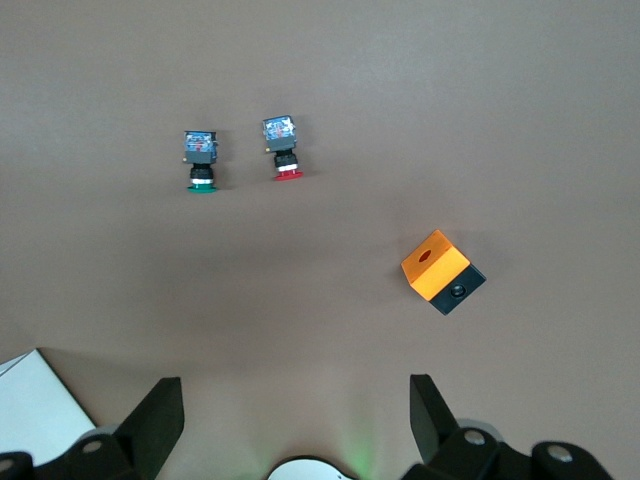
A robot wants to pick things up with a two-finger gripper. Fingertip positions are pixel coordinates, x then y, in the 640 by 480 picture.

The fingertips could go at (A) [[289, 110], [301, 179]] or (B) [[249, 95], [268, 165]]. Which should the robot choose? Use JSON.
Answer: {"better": "A", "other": "slips"}

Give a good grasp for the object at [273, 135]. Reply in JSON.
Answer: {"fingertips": [[261, 150], [305, 144]]}

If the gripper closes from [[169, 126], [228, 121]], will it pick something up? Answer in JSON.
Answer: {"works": false, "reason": "slips"}

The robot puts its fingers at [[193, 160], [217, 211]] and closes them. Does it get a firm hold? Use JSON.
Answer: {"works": false, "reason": "finger_hits_object"}

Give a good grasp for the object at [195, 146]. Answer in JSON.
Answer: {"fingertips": [[180, 159], [224, 161]]}

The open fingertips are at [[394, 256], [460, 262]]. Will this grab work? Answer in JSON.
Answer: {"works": false, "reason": "finger_hits_object"}

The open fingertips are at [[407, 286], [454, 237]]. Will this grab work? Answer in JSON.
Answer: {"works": true}

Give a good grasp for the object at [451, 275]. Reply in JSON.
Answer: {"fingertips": [[410, 289], [467, 249]]}

